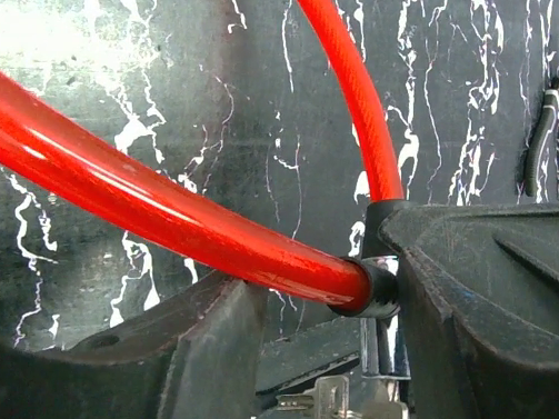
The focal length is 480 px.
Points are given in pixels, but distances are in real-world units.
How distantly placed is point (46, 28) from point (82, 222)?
0.070 m

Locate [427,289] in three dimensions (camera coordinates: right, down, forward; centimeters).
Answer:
(3.2, 1.7, 10.2)

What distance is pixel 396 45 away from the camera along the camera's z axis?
0.290 m

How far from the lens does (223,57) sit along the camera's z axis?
8.62 inches

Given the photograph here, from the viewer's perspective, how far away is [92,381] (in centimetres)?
4.9

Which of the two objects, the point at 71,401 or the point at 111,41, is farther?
the point at 111,41

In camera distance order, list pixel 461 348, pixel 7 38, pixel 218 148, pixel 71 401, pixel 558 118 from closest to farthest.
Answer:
pixel 71 401, pixel 461 348, pixel 7 38, pixel 218 148, pixel 558 118

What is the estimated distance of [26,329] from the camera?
0.601 feet

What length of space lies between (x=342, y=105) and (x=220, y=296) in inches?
7.42

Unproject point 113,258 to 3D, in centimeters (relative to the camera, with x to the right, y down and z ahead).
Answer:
(-6.4, 1.9, 19.9)

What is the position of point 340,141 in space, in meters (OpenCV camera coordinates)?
(0.035, -0.038, 0.269)

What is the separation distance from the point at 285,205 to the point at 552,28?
0.363m

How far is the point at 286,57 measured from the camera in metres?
0.240

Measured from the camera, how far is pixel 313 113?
0.837 ft

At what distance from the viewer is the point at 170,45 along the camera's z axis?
20.3 centimetres

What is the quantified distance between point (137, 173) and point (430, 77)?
0.273m

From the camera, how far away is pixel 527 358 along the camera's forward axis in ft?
0.203

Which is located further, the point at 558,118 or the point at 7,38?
the point at 558,118

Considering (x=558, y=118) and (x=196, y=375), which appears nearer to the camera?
(x=196, y=375)

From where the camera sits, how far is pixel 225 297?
10.2cm

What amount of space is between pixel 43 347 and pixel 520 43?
40.9cm

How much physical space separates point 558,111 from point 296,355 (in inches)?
14.01

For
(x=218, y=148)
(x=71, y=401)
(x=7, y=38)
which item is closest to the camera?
(x=71, y=401)
